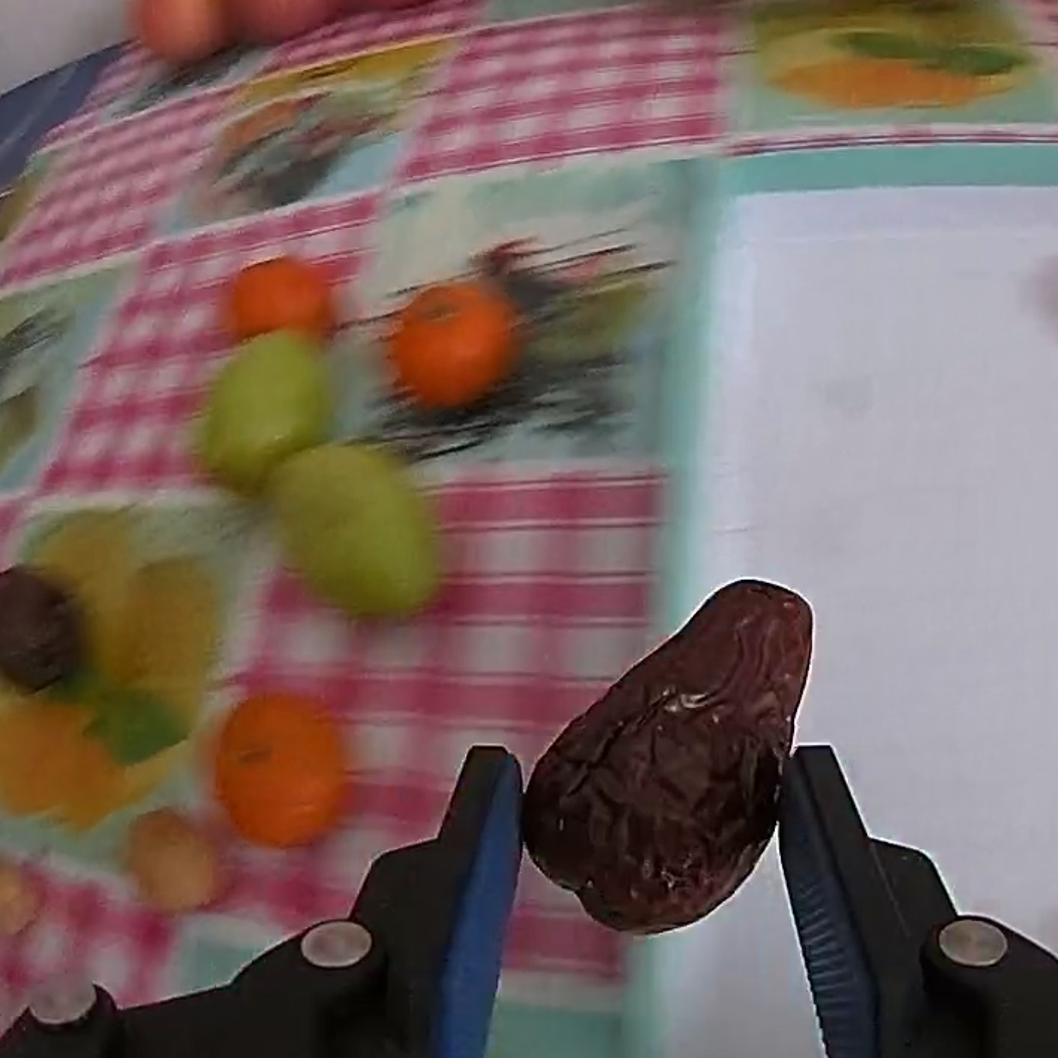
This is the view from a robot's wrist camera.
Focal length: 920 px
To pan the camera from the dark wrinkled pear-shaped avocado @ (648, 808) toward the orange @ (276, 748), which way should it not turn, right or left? right
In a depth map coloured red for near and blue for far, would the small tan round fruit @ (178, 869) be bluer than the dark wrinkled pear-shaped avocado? yes
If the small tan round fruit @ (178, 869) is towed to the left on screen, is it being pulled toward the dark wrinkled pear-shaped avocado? no
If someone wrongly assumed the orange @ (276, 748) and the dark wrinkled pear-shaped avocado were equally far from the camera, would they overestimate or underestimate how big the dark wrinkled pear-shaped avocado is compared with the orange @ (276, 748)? overestimate
